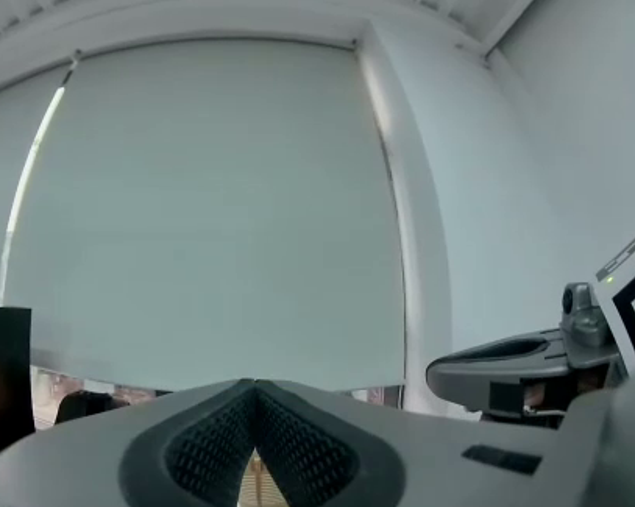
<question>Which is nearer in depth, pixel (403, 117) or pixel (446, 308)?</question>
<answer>Pixel (446, 308)</answer>
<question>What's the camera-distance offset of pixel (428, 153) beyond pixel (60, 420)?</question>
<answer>Roughly 54.1 cm</answer>
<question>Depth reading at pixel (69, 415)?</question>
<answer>Roughly 37.4 cm</answer>
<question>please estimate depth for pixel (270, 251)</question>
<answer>Roughly 80.1 cm</answer>
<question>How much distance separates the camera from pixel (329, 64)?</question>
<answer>Roughly 116.4 cm</answer>
